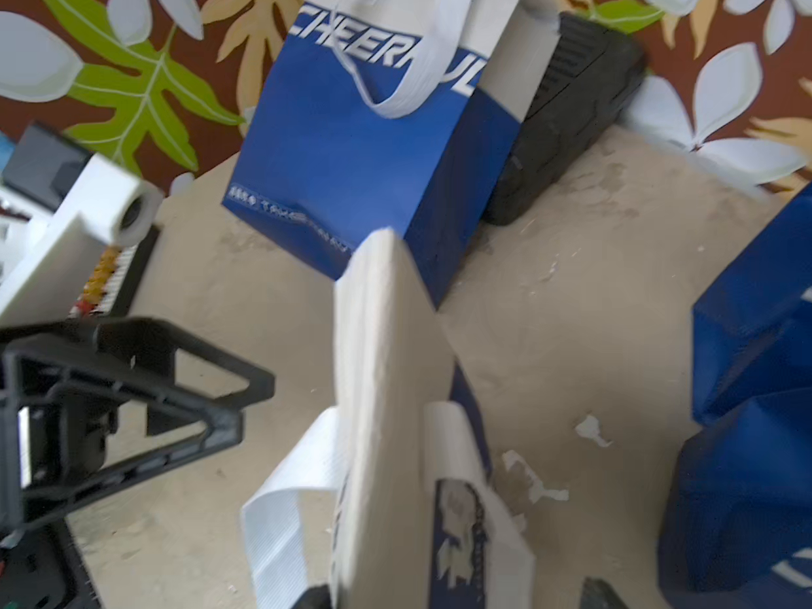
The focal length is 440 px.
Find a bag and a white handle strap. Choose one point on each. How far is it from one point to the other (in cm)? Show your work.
Bag: pixel (353, 162), depth: about 35.0 cm
White handle strap: pixel (436, 48), depth: about 32.3 cm
Gap in the image plane: about 9.5 cm
Depth gap = 35.0 - 32.3 = 2.7 cm
Distance = sqrt(gap in the image plane^2 + depth gap^2) = sqrt(9.5^2 + 2.7^2) = 9.9 cm
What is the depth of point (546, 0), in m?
0.384
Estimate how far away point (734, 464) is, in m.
0.265
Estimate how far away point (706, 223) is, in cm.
47.4
